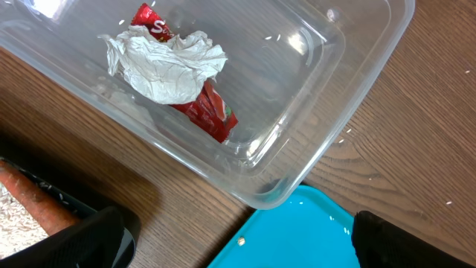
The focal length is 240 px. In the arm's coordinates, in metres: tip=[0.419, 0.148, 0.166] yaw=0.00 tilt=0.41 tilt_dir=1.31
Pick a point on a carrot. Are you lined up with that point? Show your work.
Carrot: pixel (55, 219)
Spot straight below the gripper: (220, 156)
Offset right in the image ≈ -0.157 m
Offset up in the image ≈ -0.056 m
Image right, in the arm's axes = (cos(yaw), sin(yaw)) = (cos(0.00), sin(0.00)) = (1.000, 0.000)
Image up, in the arm's axes = (-sin(yaw), cos(yaw)) = (0.000, 1.000)
Move = offset right × image right + offset up × image up = -0.157 × (1.000, 0.000) + (-0.056) × (0.000, 1.000) = (-0.157, -0.056) m
New position = tip + move = (0.419, 0.148) + (-0.157, -0.056) = (0.262, 0.092) m
Length of the move = √((-0.157)² + (-0.056)²) = 0.167 m
Lined up (within 0.02 m)? 0.167 ≥ 0.02, so no
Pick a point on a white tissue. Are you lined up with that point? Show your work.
White tissue: pixel (169, 67)
Spot straight below the gripper: (220, 156)
Offset right in the image ≈ -0.045 m
Offset up in the image ≈ 0.083 m
Image right, in the arm's axes = (cos(yaw), sin(yaw)) = (cos(0.00), sin(0.00)) = (1.000, 0.000)
Image up, in the arm's axes = (-sin(yaw), cos(yaw)) = (0.000, 1.000)
Move = offset right × image right + offset up × image up = -0.045 × (1.000, 0.000) + 0.083 × (0.000, 1.000) = (-0.045, 0.083) m
New position = tip + move = (0.419, 0.148) + (-0.045, 0.083) = (0.374, 0.231) m
Length of the move = √((-0.045)² + 0.083²) = 0.094 m
Lined up (within 0.02 m)? 0.094 ≥ 0.02, so no
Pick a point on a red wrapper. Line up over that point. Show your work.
Red wrapper: pixel (207, 111)
Spot straight below the gripper: (220, 156)
Offset right in the image ≈ -0.014 m
Offset up in the image ≈ 0.048 m
Image right, in the arm's axes = (cos(yaw), sin(yaw)) = (cos(0.00), sin(0.00)) = (1.000, 0.000)
Image up, in the arm's axes = (-sin(yaw), cos(yaw)) = (0.000, 1.000)
Move = offset right × image right + offset up × image up = -0.014 × (1.000, 0.000) + 0.048 × (0.000, 1.000) = (-0.014, 0.048) m
New position = tip + move = (0.419, 0.148) + (-0.014, 0.048) = (0.405, 0.196) m
Length of the move = √((-0.014)² + 0.048²) = 0.050 m
Lined up to begin with (within 0.02 m)? 0.050 ≥ 0.02, so no
